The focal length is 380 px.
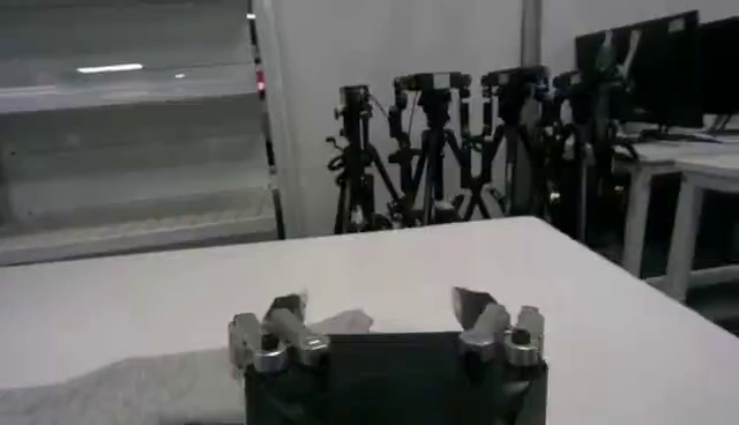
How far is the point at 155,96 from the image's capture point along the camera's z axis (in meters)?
0.938

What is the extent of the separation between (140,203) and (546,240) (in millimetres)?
1287

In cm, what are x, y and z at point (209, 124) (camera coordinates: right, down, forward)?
(-56.6, -32.9, 130.9)

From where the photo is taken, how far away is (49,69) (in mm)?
1216

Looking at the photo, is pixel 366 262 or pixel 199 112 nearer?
pixel 366 262

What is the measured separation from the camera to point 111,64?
1241 millimetres

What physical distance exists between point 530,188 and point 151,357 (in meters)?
1.192

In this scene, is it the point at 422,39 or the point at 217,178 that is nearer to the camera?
the point at 217,178

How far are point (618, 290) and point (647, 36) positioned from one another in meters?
1.301

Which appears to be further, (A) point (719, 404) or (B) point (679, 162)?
(B) point (679, 162)

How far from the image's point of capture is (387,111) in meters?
1.610

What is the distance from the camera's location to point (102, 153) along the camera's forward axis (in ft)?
4.193

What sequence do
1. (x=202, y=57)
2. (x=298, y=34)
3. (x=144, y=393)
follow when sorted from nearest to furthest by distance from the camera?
(x=144, y=393) < (x=202, y=57) < (x=298, y=34)

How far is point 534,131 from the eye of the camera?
1.254 meters

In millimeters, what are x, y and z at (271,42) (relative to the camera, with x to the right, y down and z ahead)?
(-341, -592, 1269)

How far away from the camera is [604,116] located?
1.332m

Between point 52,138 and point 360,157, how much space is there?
1034 millimetres

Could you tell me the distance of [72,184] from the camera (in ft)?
4.229

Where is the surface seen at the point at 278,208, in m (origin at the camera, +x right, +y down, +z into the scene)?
(-0.233, -0.028, 0.937)

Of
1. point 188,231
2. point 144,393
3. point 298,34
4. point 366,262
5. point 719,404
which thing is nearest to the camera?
point 719,404

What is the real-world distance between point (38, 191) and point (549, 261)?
5.168 feet

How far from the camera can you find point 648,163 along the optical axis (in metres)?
1.192

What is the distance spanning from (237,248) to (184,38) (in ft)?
3.198
